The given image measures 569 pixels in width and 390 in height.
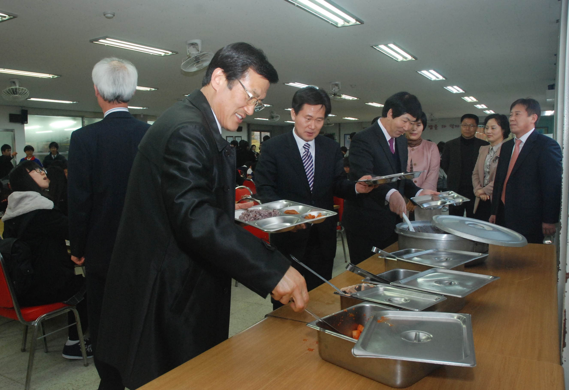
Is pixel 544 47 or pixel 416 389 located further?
pixel 544 47

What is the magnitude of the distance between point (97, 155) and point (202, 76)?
22.0 ft

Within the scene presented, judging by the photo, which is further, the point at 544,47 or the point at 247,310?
the point at 544,47

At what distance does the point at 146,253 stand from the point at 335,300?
607mm

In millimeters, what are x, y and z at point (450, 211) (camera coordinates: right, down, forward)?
(2179, 217, 5121)

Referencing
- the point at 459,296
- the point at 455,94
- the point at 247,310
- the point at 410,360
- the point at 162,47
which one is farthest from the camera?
the point at 455,94

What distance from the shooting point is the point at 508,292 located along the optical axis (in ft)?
4.35

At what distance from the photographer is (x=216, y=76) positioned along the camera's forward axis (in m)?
1.16

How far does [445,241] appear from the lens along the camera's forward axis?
5.10ft

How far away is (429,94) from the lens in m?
10.4

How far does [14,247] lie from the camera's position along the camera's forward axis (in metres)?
2.04

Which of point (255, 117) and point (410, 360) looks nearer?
point (410, 360)

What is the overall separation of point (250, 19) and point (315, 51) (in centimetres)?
174

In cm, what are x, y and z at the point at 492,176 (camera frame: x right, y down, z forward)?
(199, -17, 373)

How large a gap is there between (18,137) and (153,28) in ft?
28.7

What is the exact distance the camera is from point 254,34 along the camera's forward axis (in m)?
5.36

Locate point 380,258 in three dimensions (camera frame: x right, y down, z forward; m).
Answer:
(0.44, 0.30, 1.81)

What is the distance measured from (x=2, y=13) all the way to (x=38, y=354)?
3.77m

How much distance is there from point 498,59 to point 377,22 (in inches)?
125

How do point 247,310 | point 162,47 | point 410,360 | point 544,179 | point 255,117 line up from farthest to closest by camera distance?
point 255,117 > point 162,47 > point 247,310 > point 544,179 > point 410,360

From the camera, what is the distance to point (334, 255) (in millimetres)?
2254

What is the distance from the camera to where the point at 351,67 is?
7.31m

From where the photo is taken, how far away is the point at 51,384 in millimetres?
2150
